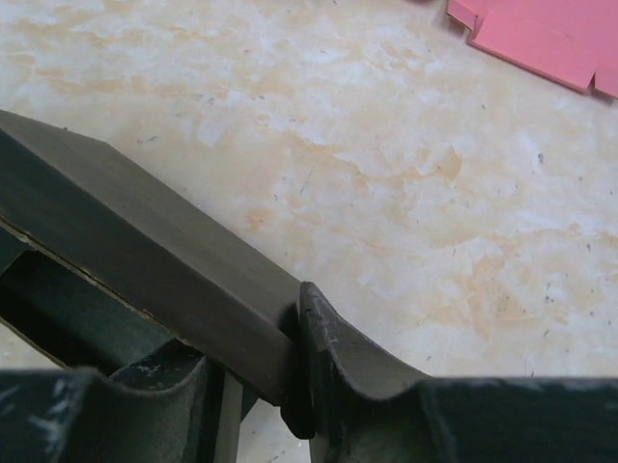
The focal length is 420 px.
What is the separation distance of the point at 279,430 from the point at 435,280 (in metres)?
0.108

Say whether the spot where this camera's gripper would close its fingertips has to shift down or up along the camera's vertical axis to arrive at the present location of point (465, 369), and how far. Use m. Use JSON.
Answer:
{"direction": "down", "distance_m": 0.047}

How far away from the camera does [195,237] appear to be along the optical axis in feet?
0.446

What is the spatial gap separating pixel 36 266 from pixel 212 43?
0.155 meters

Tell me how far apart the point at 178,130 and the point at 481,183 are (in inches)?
6.74

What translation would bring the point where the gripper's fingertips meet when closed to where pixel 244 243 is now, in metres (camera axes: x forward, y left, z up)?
(0.048, 0.018, 0.016)

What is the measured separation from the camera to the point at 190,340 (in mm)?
90

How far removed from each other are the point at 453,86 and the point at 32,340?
10.15 inches

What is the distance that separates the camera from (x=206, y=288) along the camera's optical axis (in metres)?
0.099

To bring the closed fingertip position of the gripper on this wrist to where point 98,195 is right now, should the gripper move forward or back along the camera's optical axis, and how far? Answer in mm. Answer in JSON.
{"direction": "back", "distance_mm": 47}

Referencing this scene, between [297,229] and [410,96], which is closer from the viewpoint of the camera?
[297,229]

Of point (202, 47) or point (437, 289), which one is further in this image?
point (202, 47)

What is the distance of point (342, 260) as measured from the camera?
0.709 feet

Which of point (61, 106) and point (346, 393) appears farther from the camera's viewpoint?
point (61, 106)

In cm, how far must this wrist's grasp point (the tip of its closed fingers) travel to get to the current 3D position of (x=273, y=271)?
3.1

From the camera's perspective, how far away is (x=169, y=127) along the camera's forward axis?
22.3 centimetres

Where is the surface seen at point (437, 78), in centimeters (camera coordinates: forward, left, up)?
(25.7, -7.8, 9.2)

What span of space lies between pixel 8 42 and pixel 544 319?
32.9 cm

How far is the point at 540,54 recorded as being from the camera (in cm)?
26.5

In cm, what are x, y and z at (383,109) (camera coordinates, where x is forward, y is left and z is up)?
(24.5, -4.3, 7.1)

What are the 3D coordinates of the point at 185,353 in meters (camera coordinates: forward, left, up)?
(0.085, 0.026, -0.025)

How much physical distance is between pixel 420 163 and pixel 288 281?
0.109 meters

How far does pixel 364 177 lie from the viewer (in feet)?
0.759

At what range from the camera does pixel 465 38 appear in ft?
0.882

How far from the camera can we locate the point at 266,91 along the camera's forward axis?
0.780ft

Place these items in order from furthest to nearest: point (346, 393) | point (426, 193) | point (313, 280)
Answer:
point (426, 193) → point (313, 280) → point (346, 393)

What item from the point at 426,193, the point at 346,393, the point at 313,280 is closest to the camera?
the point at 346,393
